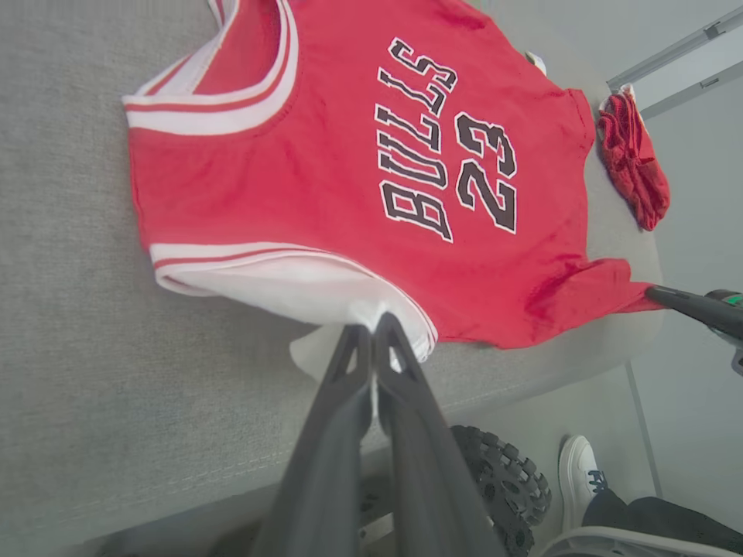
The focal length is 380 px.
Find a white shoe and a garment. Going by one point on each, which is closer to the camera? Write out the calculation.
White shoe: pixel (582, 478), depth ≈ 92.3 cm
Garment: pixel (358, 144), depth ≈ 23.6 cm
Comparison: 23.6 < 92.3
Closer to the camera: garment
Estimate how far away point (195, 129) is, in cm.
17.3
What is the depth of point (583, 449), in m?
0.946
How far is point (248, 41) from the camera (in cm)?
19.5
